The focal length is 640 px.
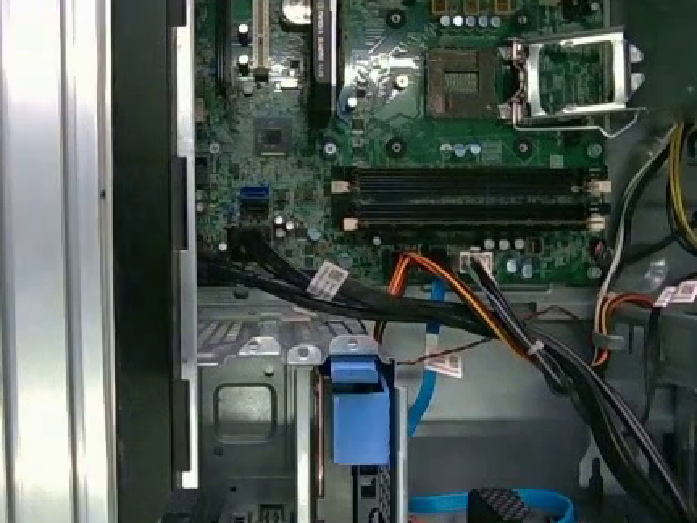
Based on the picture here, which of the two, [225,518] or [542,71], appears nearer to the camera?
[225,518]

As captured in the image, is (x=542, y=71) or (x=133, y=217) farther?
(x=542, y=71)

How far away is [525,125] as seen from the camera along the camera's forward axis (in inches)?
15.17

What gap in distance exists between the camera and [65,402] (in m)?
0.375

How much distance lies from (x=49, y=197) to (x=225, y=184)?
0.110m

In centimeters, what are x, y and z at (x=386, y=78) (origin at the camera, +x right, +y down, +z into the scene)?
(2.2, -10.7, 37.6)

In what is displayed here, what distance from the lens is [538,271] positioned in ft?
1.274

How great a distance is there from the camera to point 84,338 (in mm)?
376

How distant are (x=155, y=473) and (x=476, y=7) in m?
0.306

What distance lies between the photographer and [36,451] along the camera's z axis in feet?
1.226

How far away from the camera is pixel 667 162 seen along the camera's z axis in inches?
15.66

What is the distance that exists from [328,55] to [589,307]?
219 mm

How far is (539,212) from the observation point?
14.94 inches

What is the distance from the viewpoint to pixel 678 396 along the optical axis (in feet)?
1.115

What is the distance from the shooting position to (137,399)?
0.209 metres

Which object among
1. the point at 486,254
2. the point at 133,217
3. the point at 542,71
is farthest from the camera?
the point at 542,71

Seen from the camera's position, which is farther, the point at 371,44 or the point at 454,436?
the point at 454,436

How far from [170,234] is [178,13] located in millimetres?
75

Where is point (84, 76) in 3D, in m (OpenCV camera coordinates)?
(-0.159, -0.112, 0.374)

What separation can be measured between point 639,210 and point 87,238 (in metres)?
0.335

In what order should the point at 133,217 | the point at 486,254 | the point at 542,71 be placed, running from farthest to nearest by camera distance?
the point at 542,71 > the point at 486,254 > the point at 133,217

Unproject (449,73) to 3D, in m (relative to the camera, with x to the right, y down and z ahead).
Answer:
(0.058, -0.110, 0.380)

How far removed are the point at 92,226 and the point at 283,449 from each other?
0.580 ft
